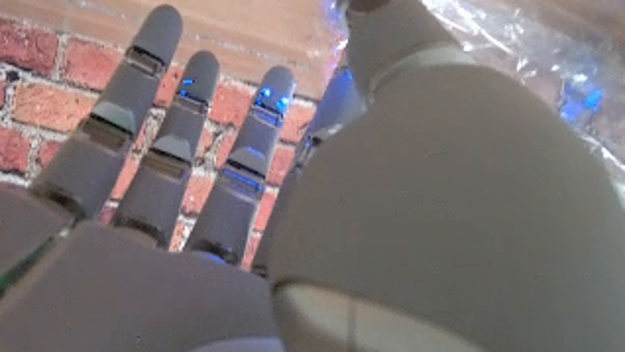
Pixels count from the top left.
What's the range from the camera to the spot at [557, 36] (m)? about 0.175 m
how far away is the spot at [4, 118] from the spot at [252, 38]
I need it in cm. about 43.8 cm
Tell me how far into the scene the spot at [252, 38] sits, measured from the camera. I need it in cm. about 32.6 cm
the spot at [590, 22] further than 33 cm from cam no
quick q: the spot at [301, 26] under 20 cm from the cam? no
